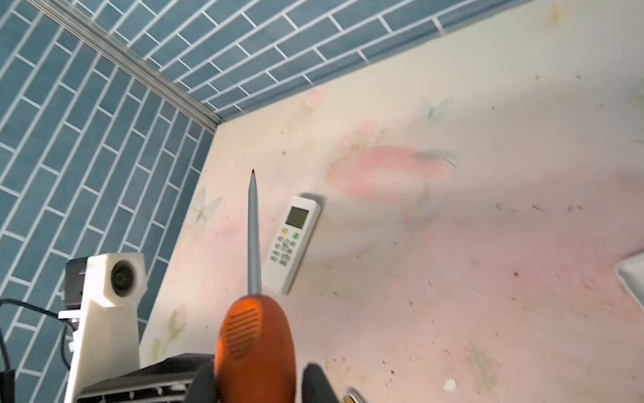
<question>From this vantage point, how far off is the spot at (x=389, y=247)? Give it in inches. Number only.</question>
<answer>17.4</answer>
<question>Roughly how far is the spot at (x=408, y=33) from the spot at (x=162, y=295) in the actual scene? Give it in inches. Number only.</question>
<answer>24.5</answer>
<question>Out of the spot at (x=285, y=67) and the spot at (x=422, y=357), which one is the farther away?</question>
<answer>spot at (x=285, y=67)</answer>
<question>Distance of the spot at (x=538, y=395) from the lens? Give it in inches. Number only.</question>
<answer>12.5</answer>
